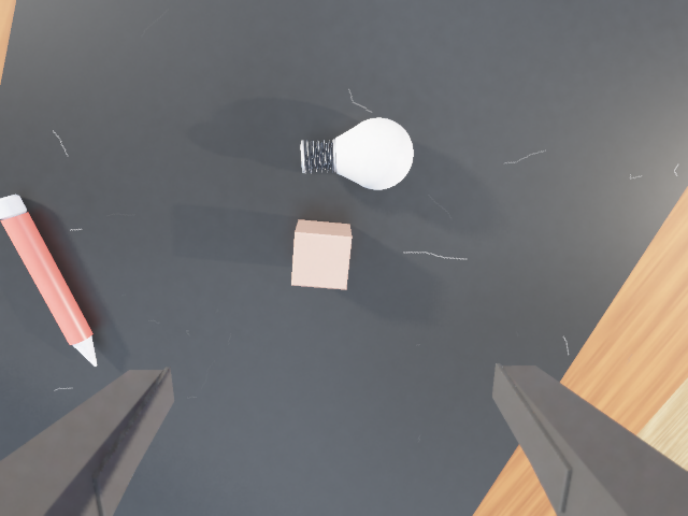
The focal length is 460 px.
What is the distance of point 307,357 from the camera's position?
9.14 inches

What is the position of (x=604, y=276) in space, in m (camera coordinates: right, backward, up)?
(0.127, -0.222, -0.009)

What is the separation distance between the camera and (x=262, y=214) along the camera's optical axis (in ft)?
0.685

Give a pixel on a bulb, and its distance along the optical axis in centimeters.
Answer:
(363, 154), 17.5 centimeters

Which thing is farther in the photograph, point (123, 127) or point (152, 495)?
point (152, 495)

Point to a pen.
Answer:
(46, 275)

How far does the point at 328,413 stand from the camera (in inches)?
9.56

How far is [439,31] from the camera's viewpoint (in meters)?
0.187

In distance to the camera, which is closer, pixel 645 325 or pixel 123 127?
pixel 123 127

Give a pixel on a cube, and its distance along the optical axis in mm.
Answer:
(321, 255), 191 mm

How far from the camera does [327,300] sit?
0.223 metres

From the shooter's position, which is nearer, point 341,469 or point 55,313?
point 55,313

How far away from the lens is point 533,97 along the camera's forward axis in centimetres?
19.6

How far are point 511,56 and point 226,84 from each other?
4.71 inches

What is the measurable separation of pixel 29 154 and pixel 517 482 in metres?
0.299

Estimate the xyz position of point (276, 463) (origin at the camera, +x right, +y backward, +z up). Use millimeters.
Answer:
(-37, -252, -114)

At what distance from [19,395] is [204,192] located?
0.483ft

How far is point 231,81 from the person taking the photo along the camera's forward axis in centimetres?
19.1

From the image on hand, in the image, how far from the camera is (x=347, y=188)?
20.6cm

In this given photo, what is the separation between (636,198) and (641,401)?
0.372ft
